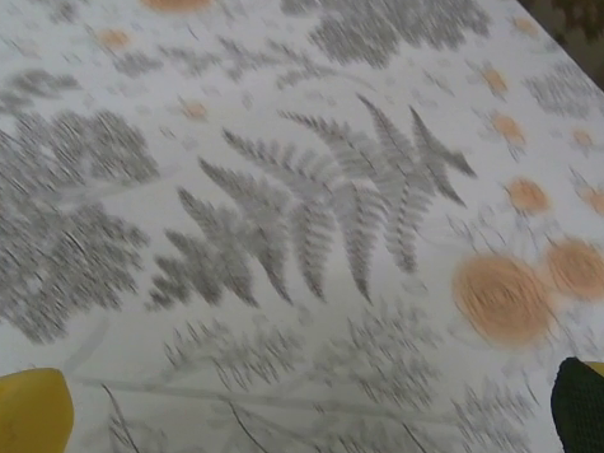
The spot at column 246, row 262 and the spot at column 549, row 41: which of them is farther from the lens?

The spot at column 549, row 41.

Estimate depth: the spot at column 469, row 131. (in centimeters)

24.9cm.

Say the depth of the spot at column 509, row 237. (in centimeters)

21.8cm.

distance from the spot at column 549, row 41 to the spot at column 509, row 237? (in centimeters)

15.7cm.

Does the spot at column 15, row 405 or the spot at column 116, row 31 sit farther from the camera?

The spot at column 116, row 31.

Along the viewing direction, how far away is the spot at column 521, row 303? (in centimeters)

20.2cm.

How far off is the spot at column 469, row 131 from the spot at column 116, row 31? (in centimeters)

19.2cm.

Checking: how far is the spot at column 246, row 262 from the spot at column 15, row 405? (in centimeters)

12.1cm.

